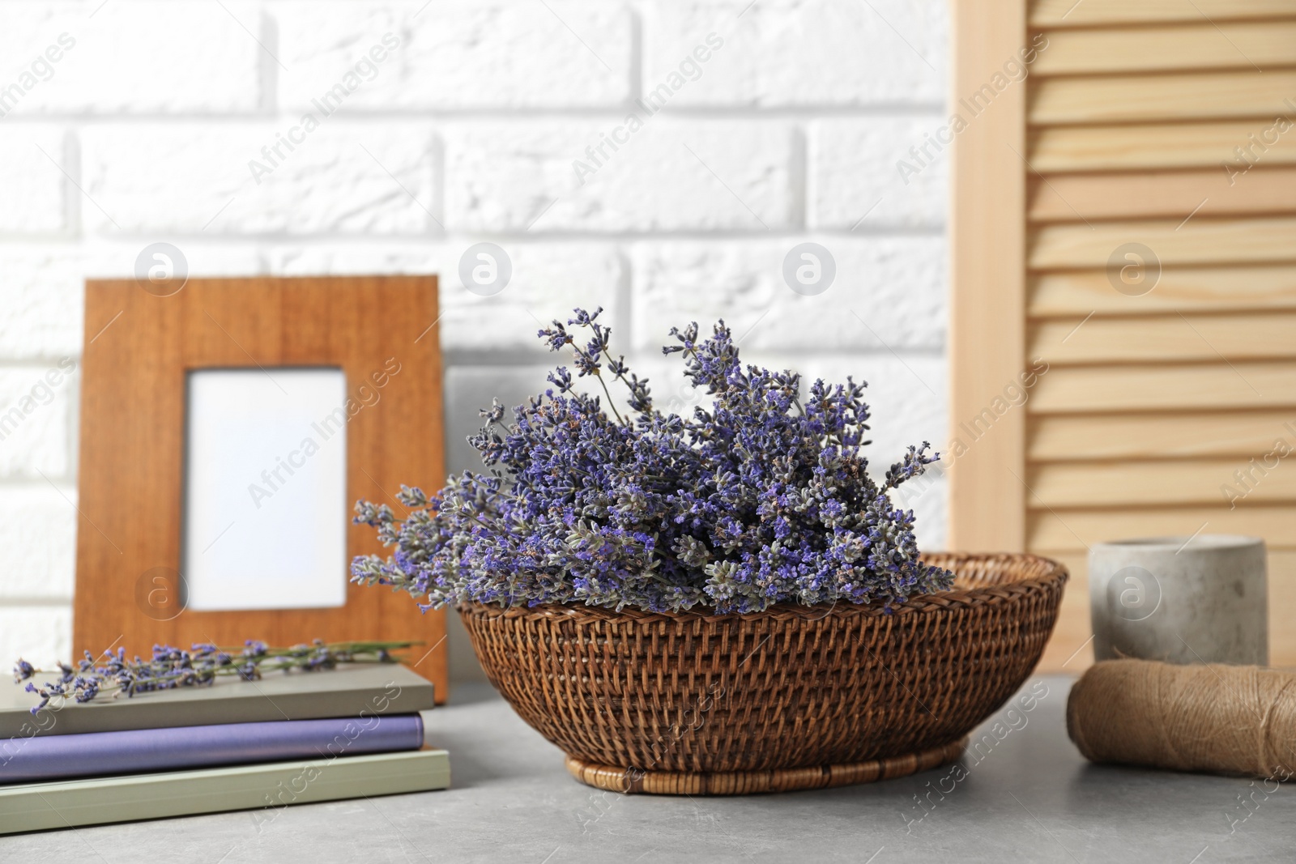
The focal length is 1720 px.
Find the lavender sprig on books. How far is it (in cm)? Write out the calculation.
Position in the image: (196, 666)
Opposite edges: (17, 682), (418, 643)
Size in the image = sqrt((418 - 17)**2 + (682 - 643)**2) = 403 px
Physical size ~ 19.0 cm
Distance = focal length * physical size / size in the image = 1720 * 19.0 / 403 = 81.1 cm
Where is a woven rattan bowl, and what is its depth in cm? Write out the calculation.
Position in the image: (771, 679)
Opposite edges: (512, 705), (1036, 658)
Size in the image = sqrt((1036 - 512)**2 + (705 - 658)**2) = 526 px
Physical size ~ 22.8 cm
Distance = focal length * physical size / size in the image = 1720 * 22.8 / 526 = 74.6 cm
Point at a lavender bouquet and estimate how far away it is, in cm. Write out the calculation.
Position in the image: (662, 496)
Opposite edges: (356, 512), (937, 455)
Size in the image = sqrt((937 - 356)**2 + (512 - 455)**2) = 584 px
Physical size ~ 25.0 cm
Distance = focal length * physical size / size in the image = 1720 * 25.0 / 584 = 73.6 cm
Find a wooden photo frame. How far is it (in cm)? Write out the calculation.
Position in the image: (155, 443)
Opposite edges: (73, 637), (411, 276)
Size in the image = sqrt((411 - 73)**2 + (637 - 276)**2) = 495 px
Physical size ~ 29.5 cm
Distance = focal length * physical size / size in the image = 1720 * 29.5 / 495 = 102.5 cm
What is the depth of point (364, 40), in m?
1.099
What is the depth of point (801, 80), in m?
1.102
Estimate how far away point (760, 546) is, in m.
0.722
